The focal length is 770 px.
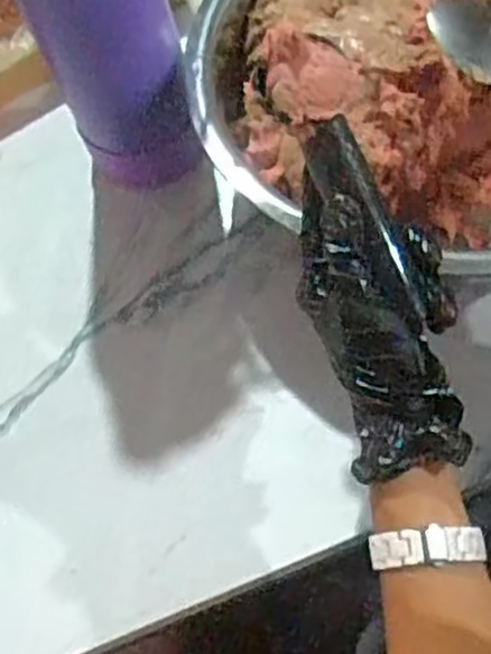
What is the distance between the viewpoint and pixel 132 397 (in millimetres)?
517

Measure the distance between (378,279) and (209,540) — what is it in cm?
20.4

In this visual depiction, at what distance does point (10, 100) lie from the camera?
63.6 centimetres

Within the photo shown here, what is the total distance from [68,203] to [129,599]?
282 millimetres

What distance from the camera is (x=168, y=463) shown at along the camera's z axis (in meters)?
0.499

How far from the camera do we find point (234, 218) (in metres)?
0.536

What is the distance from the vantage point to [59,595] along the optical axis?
0.476 m

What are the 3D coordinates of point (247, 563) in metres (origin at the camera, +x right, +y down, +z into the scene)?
(0.002, 0.134, 0.469)

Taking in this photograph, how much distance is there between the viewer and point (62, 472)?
0.504 metres

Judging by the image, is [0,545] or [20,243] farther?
[20,243]

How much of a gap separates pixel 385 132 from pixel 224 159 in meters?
0.102

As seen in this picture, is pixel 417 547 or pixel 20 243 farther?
pixel 20 243

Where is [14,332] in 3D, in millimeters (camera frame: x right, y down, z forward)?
(-160, 2, 554)

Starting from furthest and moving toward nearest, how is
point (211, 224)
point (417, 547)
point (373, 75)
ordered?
point (211, 224), point (373, 75), point (417, 547)

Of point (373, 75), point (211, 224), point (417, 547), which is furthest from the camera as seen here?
point (211, 224)

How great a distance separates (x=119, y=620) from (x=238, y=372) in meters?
0.157

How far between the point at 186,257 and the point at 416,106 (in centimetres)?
19.2

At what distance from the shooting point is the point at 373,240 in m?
0.363

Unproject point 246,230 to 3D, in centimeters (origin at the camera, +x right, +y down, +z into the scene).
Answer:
(0.1, -6.8, 53.6)

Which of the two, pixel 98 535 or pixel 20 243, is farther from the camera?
pixel 20 243

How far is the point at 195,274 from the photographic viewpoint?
545mm

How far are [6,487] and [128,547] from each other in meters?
0.089

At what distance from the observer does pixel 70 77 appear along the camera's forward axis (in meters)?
0.498
